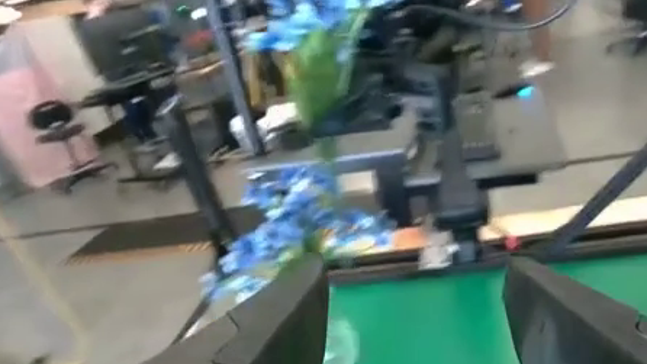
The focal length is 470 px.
How much distance separates the camera from the surface at (77, 148)?
18.1 ft.
How much distance separates the camera from the surface at (212, 206)?
9.1 ft.
How much distance separates the camera from the surface at (112, 45)?
13.9 ft.
How much distance separates the camera from the surface at (108, 295)?
9.9 ft.
How much distance separates the camera from the surface at (393, 25)?
1.4 ft.
How much distance separates the camera from the surface at (10, 324)?
10.0 ft.
Any idea how far the surface at (393, 25) is from the surface at (112, 45)?
14.4 ft.
the surface at (547, 299) further than 0.63 ft from cam
No.
